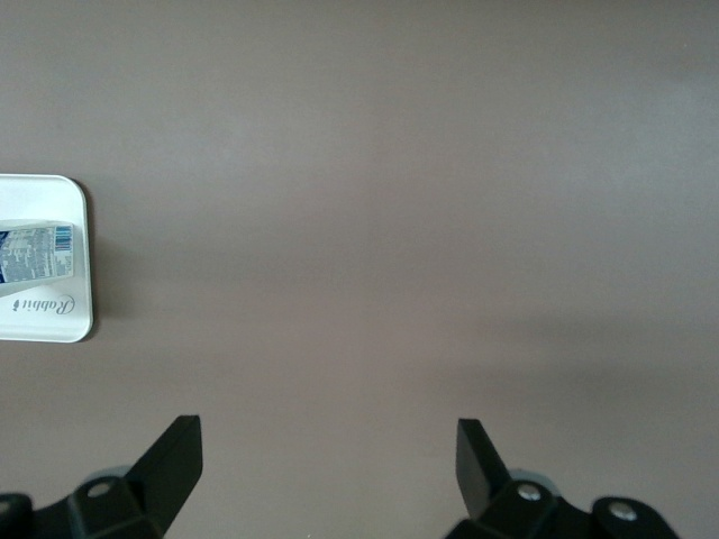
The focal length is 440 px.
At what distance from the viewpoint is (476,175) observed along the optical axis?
526 mm

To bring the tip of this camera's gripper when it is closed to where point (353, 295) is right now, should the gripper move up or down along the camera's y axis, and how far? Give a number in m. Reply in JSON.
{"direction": "up", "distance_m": 0.028}

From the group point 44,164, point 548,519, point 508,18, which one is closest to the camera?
point 548,519

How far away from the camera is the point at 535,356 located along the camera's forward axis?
1.814ft

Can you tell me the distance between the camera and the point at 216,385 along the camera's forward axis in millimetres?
586

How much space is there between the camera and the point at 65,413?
23.84 inches

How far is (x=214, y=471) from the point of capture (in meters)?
0.604

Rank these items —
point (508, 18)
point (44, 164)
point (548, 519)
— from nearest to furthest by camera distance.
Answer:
1. point (548, 519)
2. point (508, 18)
3. point (44, 164)

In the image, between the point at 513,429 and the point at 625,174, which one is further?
the point at 513,429

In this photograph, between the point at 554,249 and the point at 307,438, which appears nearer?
the point at 554,249

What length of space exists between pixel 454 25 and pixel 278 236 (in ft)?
1.074

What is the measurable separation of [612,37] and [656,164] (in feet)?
0.511

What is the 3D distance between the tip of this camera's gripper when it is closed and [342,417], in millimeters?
439

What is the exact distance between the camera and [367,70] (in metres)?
0.516

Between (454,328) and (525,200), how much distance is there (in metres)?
0.180

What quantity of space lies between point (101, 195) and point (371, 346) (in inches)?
15.73

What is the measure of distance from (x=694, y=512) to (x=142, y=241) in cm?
80.7

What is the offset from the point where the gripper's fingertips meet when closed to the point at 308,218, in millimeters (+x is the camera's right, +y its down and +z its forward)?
(-57, -126, 382)

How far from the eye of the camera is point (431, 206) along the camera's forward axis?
0.534 meters

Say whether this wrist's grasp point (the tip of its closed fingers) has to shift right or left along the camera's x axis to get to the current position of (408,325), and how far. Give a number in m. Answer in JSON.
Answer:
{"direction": "right", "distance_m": 0.070}

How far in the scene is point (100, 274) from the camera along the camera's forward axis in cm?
57.3

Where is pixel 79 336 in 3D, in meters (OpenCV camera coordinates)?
(-0.381, 0.088, 0.580)

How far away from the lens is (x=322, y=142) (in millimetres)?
531

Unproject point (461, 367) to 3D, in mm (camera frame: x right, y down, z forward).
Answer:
(128, 125, 561)

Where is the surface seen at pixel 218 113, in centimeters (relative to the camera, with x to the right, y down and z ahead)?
(-17.8, -19.4, 53.4)

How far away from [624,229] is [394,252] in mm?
279

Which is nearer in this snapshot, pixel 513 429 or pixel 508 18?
pixel 508 18
